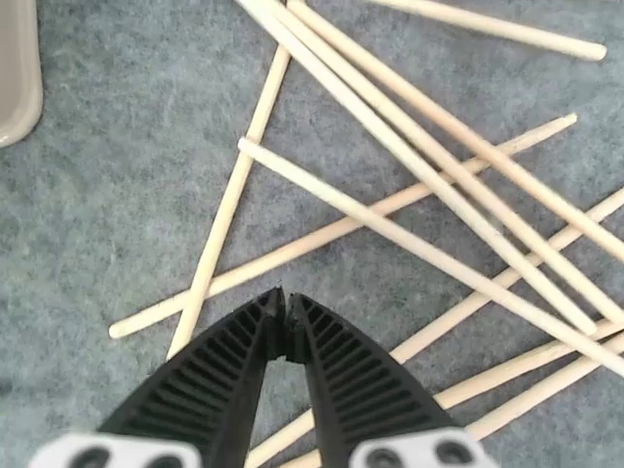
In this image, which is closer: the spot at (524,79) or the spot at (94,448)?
The spot at (94,448).
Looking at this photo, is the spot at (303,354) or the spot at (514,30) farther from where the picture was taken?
The spot at (514,30).
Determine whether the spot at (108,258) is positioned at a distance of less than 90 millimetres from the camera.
No.
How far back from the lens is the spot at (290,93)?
176 millimetres.
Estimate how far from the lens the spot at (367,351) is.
105 millimetres.
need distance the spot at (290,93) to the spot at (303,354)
105 millimetres.
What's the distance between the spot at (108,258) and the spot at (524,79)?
177 millimetres.
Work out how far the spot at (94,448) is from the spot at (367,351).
59 millimetres.
